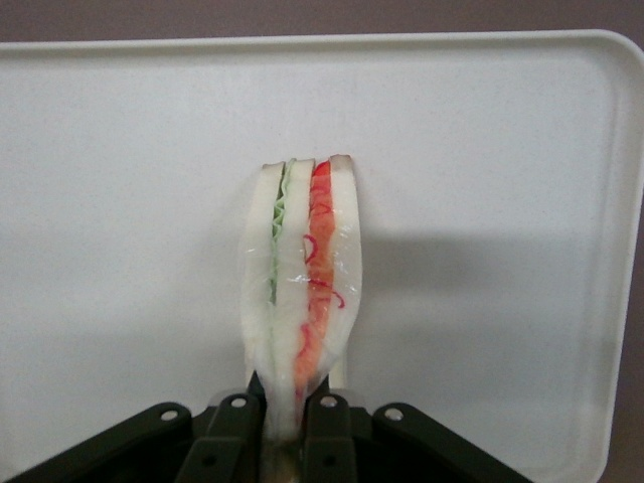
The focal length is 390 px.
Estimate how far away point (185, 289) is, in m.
0.220
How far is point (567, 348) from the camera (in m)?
0.228
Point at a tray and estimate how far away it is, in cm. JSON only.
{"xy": [503, 202], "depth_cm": 21.2}
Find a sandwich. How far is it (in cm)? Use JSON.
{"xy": [302, 291], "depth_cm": 14.5}
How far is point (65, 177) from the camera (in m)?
0.209
